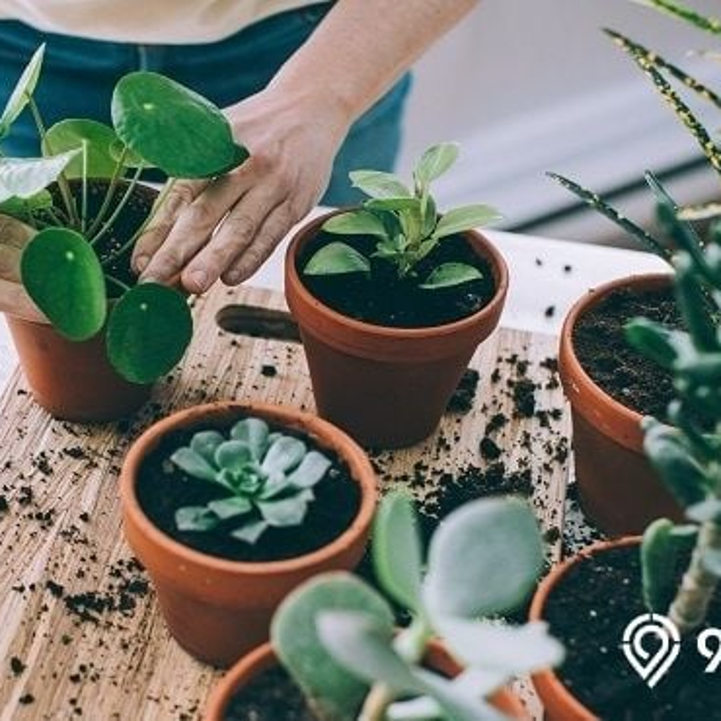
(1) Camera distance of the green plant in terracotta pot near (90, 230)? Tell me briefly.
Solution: The green plant in terracotta pot near (90, 230) lies at roughly 1058 mm from the camera.
